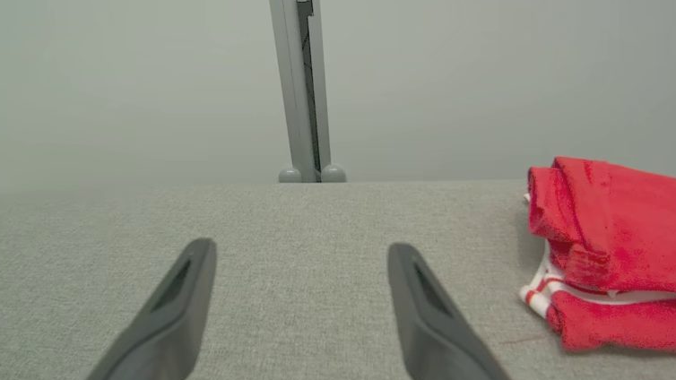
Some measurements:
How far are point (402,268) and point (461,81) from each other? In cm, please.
58 centimeters
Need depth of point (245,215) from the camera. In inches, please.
14 inches
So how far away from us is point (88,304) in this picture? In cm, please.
26 centimeters
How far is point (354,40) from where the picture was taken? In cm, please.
62 centimeters
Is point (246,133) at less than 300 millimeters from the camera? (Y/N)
N
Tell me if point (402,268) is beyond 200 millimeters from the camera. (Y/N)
N
